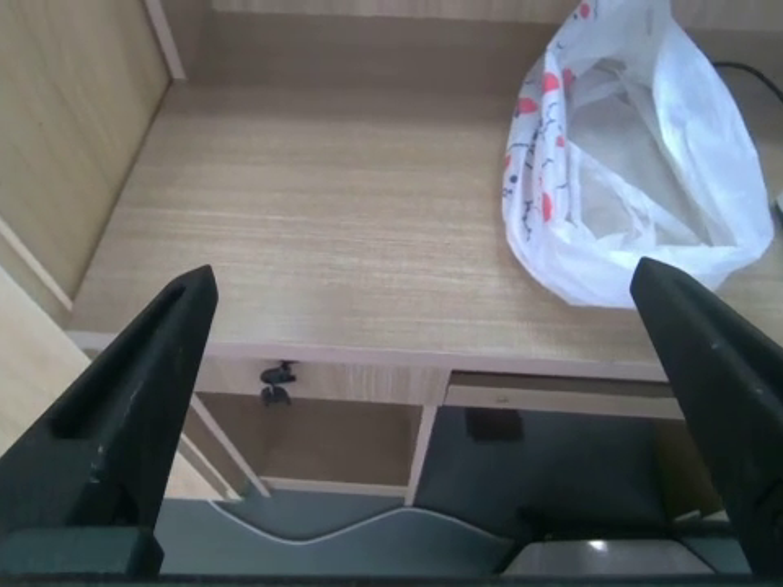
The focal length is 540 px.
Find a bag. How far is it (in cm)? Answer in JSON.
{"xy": [633, 155], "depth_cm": 52.0}
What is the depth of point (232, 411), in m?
0.752
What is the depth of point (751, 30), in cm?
66.5
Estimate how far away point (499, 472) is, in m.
1.073
